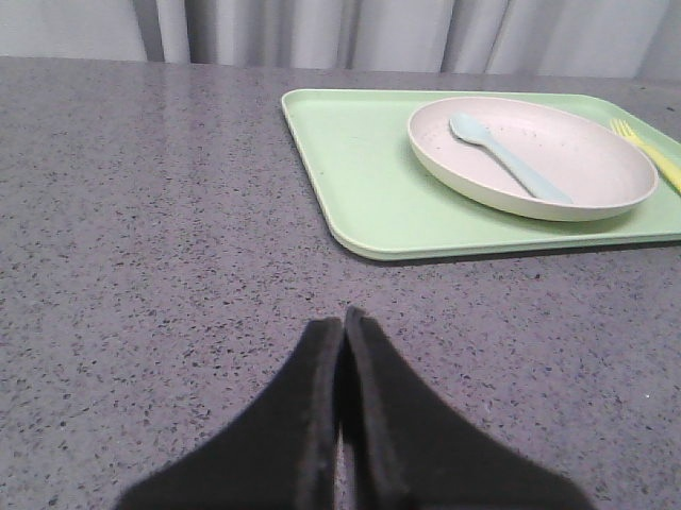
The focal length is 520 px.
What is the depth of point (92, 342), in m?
0.251
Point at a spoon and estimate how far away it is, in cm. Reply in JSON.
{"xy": [466, 128], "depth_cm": 48.1}
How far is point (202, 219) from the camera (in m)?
0.343
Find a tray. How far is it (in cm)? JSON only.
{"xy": [386, 209], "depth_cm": 37.3}
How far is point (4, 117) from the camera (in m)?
0.428
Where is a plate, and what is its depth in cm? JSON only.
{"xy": [603, 172], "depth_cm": 44.6}
